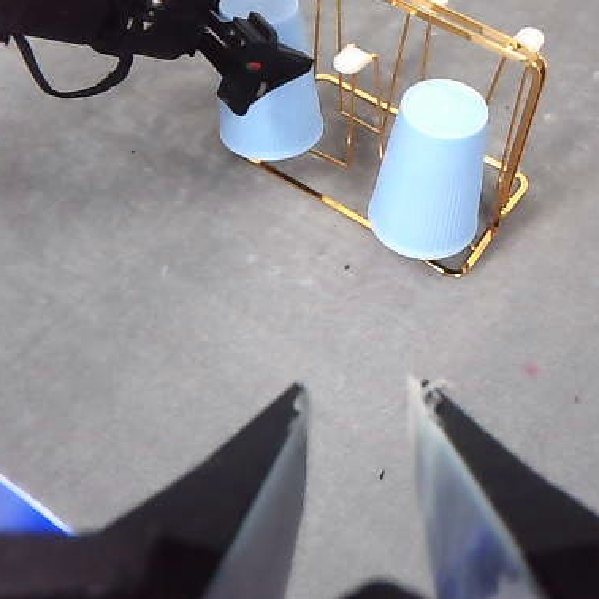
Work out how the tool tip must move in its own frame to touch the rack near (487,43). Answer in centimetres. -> You'd move 7 cm to the right, 4 cm up and 35 cm forward.
